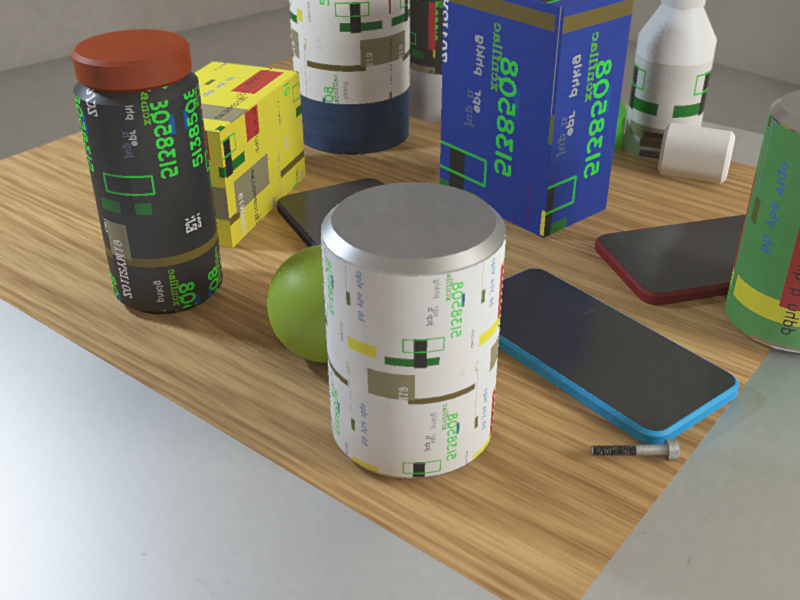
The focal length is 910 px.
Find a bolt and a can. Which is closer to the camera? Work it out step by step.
Bolt: pixel (640, 450), depth: about 40.2 cm
Can: pixel (412, 326), depth: about 34.8 cm
Comparison: 34.8 < 40.2
Answer: can
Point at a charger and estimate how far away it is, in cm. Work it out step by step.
Location: (691, 151)
Edges: (640, 143), (730, 158)
Size in pixels = sqrt((730 - 640)^2 + (158 - 143)^2) = 91 px
Actual size: about 6.2 cm
Distance = focal length * actual size / size in pixels = 910 * 6.2 / 91 = 62.0 cm
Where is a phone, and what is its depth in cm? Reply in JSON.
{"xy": [608, 358], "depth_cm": 45.6}
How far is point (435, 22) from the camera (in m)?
0.70
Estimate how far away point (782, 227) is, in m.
0.44
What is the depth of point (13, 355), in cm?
47.4
